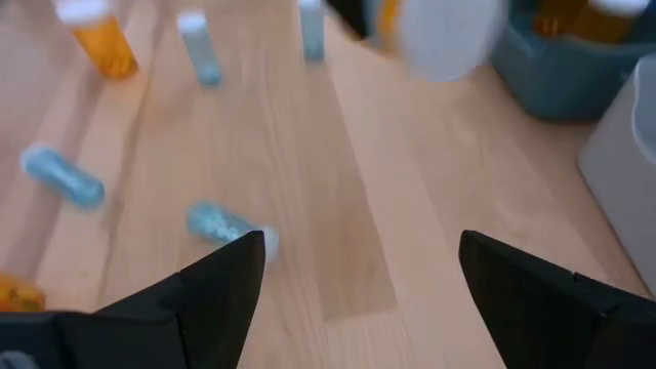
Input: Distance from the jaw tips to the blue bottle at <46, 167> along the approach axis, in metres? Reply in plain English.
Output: For the fingertips to be even with the blue bottle at <46, 167>, the arm must advance 0.143 m.
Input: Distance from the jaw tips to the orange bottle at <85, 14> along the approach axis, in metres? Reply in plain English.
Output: For the fingertips to be even with the orange bottle at <85, 14>, the arm must advance 0.241 m.
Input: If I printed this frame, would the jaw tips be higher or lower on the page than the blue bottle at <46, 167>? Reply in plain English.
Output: The jaw tips are lower in the frame.
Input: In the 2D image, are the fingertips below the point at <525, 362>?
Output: No.
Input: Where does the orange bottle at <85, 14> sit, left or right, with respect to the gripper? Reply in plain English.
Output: Horizontally, the orange bottle at <85, 14> is offset from the gripper to the left.
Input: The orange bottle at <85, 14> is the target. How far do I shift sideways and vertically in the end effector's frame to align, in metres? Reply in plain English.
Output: The alignment correction needed for the orange bottle at <85, 14> in gripper coordinates is 0.234 m left and 0.097 m up.
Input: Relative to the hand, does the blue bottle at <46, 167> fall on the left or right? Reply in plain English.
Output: To reach the blue bottle at <46, 167>, the hand has to go left.
